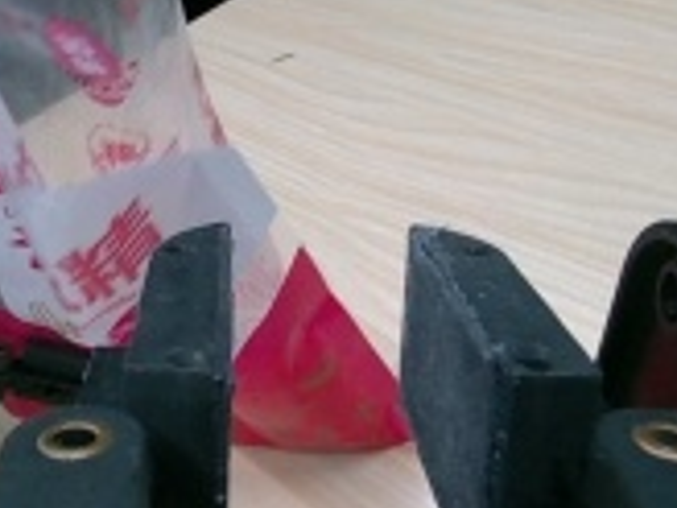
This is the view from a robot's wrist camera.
[INFO] straight-line distance the spot at pixel (x=476, y=134) to the spot at pixel (x=109, y=456) (inches): 15
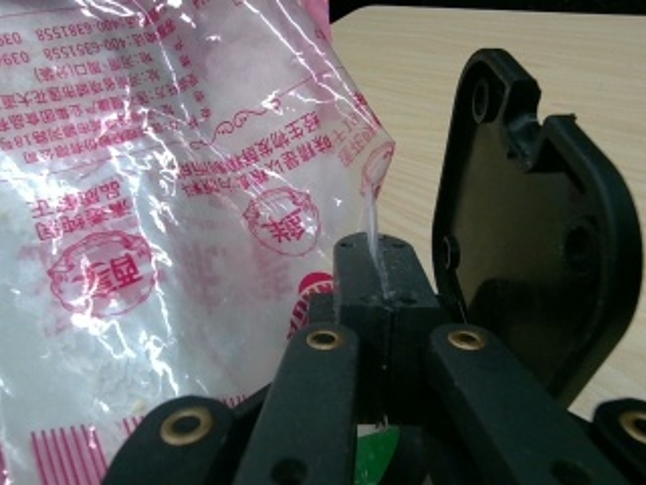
[INFO] straight-line distance the spot at pixel (x=404, y=43) to the spot at pixel (x=370, y=63) (inches): 2
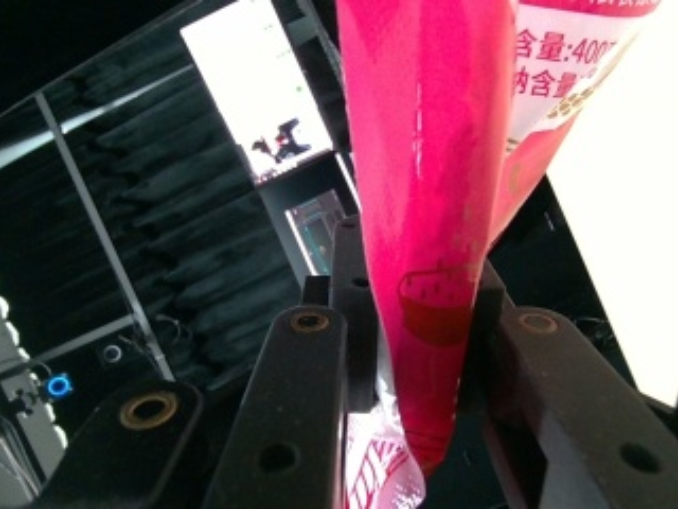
[INFO] straight-line distance the spot at pixel (x=422, y=310) to the spot at pixel (x=604, y=236) (inches): 18
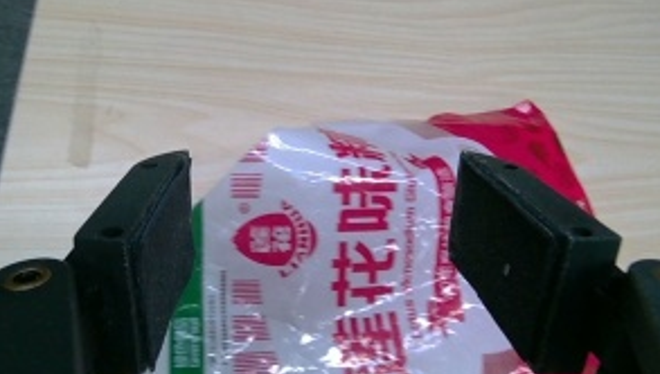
[INFO] straight-line distance the spot at pixel (x=233, y=37) to the spot at pixel (x=352, y=296) (inches): 6
